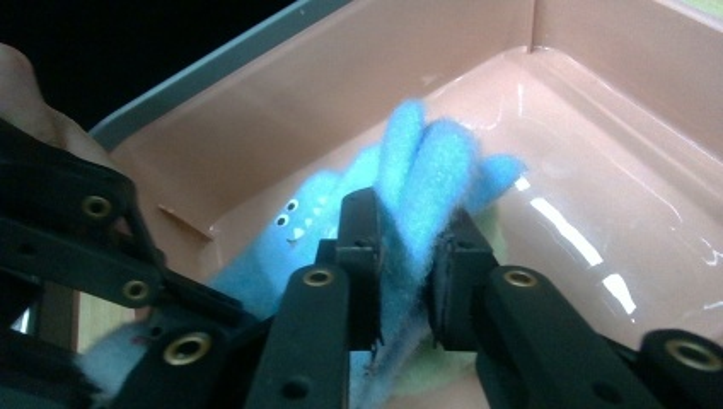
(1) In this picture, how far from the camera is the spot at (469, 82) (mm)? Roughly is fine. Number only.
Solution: 219
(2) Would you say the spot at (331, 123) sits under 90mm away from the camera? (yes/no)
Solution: No.
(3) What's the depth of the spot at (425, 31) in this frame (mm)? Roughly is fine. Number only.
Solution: 191
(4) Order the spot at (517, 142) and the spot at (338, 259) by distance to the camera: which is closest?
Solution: spot at (338, 259)
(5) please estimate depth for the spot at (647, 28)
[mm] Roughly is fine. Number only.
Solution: 157
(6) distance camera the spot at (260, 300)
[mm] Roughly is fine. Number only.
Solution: 112
